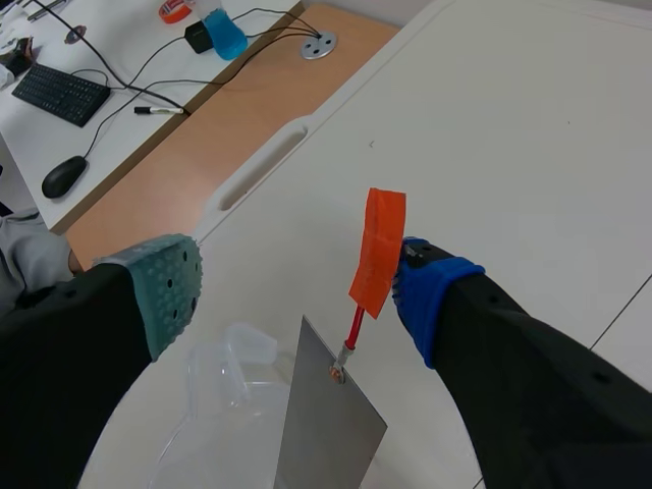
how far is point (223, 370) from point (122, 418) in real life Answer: 8.4 cm
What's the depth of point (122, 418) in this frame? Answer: 28.1 cm
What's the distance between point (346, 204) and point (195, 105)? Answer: 63.3 cm
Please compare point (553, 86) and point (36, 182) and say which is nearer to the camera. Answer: point (553, 86)
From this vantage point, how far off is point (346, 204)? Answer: 30.5 cm
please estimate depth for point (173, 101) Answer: 81.4 cm
